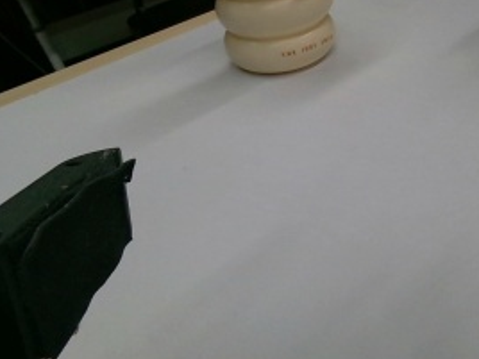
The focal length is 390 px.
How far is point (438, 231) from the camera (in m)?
0.19
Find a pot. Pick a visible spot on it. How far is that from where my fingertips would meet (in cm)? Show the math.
Where the fingertips would meet: at (324, 167), depth: about 11.2 cm
Pot: at (272, 15), depth: about 30.4 cm
Ahead = object depth - fingertip depth = 30.4 - 11.2 = 19.2 cm
Right of the fingertips: about -2.3 cm
Down from the fingertips: about -11.6 cm
Straight-line distance = sqrt(ahead^2 + right^2 + down^2) = sqrt(19.2^2 + (-2.3)^2 + (-11.6)^2) = 22.5 cm
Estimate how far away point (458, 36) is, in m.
0.36
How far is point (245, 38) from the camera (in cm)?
32.8
